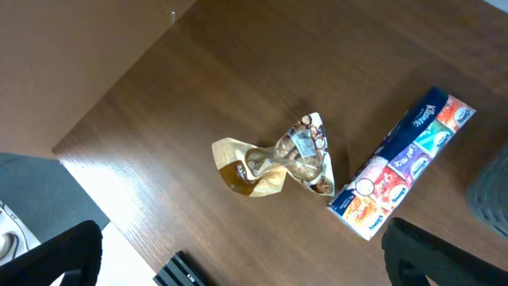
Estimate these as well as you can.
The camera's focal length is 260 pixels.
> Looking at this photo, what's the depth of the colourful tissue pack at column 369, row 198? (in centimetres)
39.3 centimetres
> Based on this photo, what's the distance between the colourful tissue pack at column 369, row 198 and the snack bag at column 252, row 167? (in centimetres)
18.9 centimetres
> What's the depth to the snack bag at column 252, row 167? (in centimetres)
43.7 centimetres
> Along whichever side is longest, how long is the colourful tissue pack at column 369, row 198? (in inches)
10.4 inches
